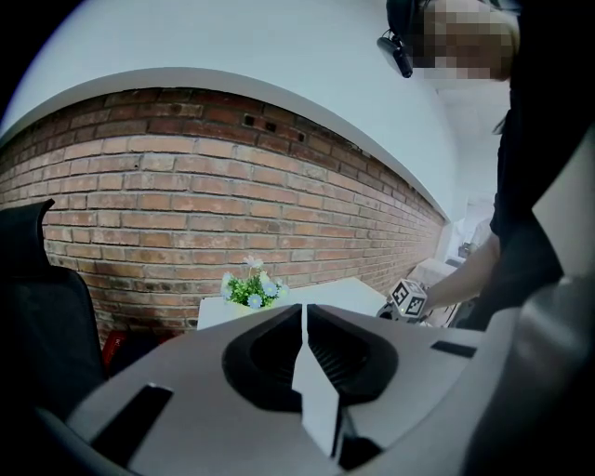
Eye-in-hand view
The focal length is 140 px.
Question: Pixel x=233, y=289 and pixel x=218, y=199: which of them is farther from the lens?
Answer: Looks like pixel x=218, y=199.

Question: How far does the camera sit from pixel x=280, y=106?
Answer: That's 0.353 meters.

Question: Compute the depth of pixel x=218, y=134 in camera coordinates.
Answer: I'd say 0.344 meters.

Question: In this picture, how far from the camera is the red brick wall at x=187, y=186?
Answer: Depth: 0.347 meters.

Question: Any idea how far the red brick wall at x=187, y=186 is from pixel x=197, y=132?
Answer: Roughly 0.172 meters in a straight line.

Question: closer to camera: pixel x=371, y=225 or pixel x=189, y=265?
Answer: I'd say pixel x=189, y=265.

